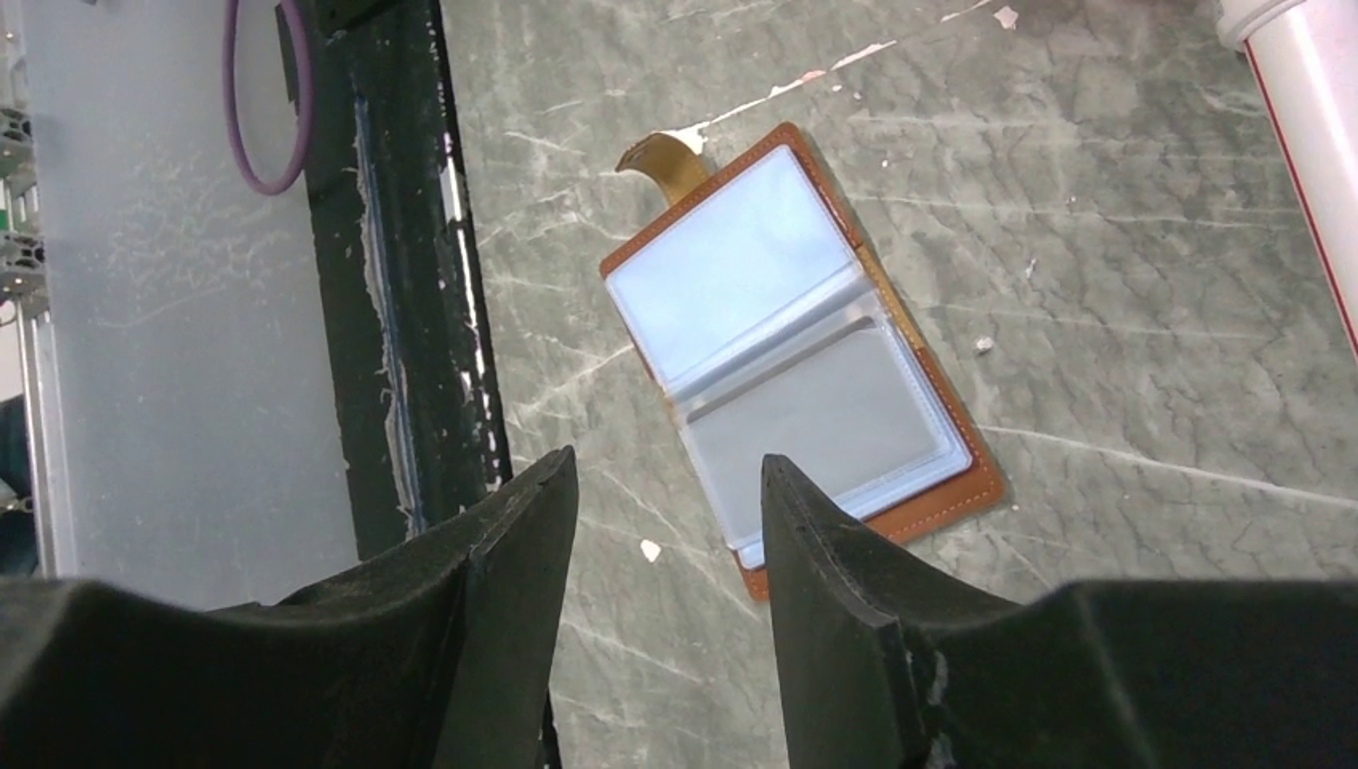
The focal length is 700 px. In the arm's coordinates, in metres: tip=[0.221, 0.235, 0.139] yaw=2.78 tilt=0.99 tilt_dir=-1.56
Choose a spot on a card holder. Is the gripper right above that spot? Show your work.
Card holder: pixel (771, 327)
Where the gripper would land: (838, 439)
Error right in the image ≈ -0.027 m
Error up in the image ≈ 0.042 m
Image right, in the arm's axes = (cos(yaw), sin(yaw)) = (cos(2.78), sin(2.78)) = (-0.935, 0.354)
Image up, in the arm's axes = (-sin(yaw), cos(yaw)) = (-0.354, -0.935)
Move = error right * image right + error up * image up = -0.027 * (-0.935, 0.354) + 0.042 * (-0.354, -0.935) = (0.010, -0.049) m
Target = tip + move = (0.221, 0.235) + (0.010, -0.049) = (0.231, 0.186) m
Distance to move = sqrt(0.010^2 + (-0.049)^2) = 0.050 m
Lined up (within 0.02 m)? 0.050 >= 0.02, so no
